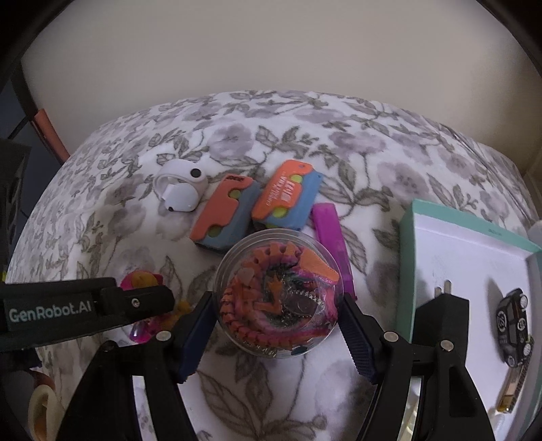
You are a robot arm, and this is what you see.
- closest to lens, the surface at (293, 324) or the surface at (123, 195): surface at (293, 324)
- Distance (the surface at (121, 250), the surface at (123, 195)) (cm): 9.4
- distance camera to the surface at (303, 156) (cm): 20.6
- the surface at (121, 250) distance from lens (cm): 17.7
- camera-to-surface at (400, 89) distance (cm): 24.4
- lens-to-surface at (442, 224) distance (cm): 13.7
